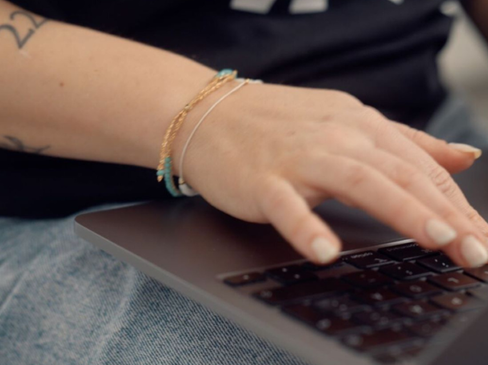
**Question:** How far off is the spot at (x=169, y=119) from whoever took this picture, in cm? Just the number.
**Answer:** 46.5

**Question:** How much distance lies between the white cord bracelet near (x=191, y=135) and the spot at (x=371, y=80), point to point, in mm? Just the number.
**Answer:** 160

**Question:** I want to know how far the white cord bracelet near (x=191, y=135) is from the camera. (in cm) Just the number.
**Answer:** 45.6

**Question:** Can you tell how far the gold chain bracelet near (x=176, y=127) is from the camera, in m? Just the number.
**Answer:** 0.463

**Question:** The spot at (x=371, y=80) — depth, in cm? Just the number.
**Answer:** 58.9

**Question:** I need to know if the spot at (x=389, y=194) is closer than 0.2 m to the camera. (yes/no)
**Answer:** No

